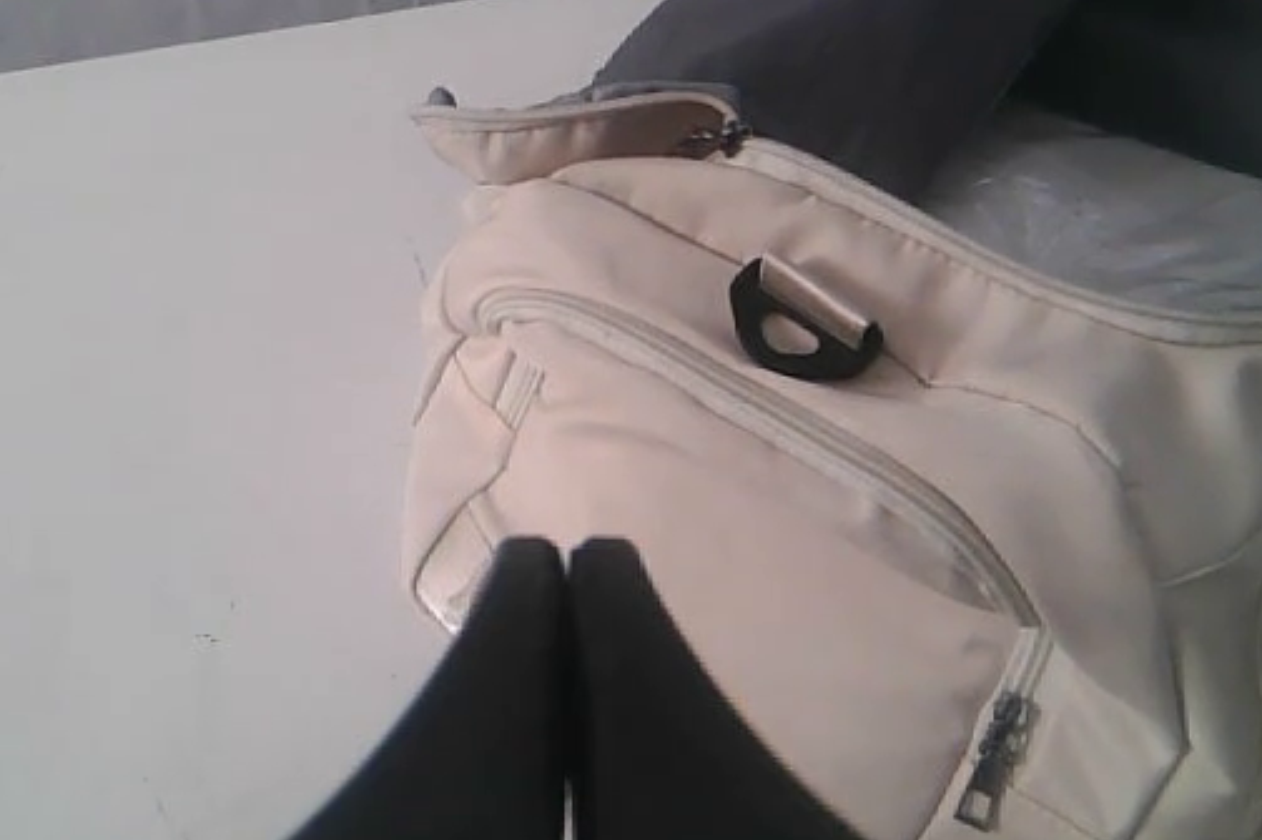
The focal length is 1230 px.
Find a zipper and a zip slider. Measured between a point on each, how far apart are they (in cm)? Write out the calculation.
Zipper: at (733, 397), depth: about 34.7 cm
Zip slider: at (999, 748), depth: about 38.3 cm
Offset across the image: about 14.0 cm
Depth offset = 38.3 - 34.7 = 3.6 cm
Straight-line distance = sqrt(offset across the image^2 + depth offset^2) = sqrt(14.0^2 + 3.6^2) = 14.5 cm
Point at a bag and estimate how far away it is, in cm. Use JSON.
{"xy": [989, 505], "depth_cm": 32.4}
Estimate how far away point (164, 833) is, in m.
0.449
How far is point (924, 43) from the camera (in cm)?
52.0
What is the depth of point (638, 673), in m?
0.089
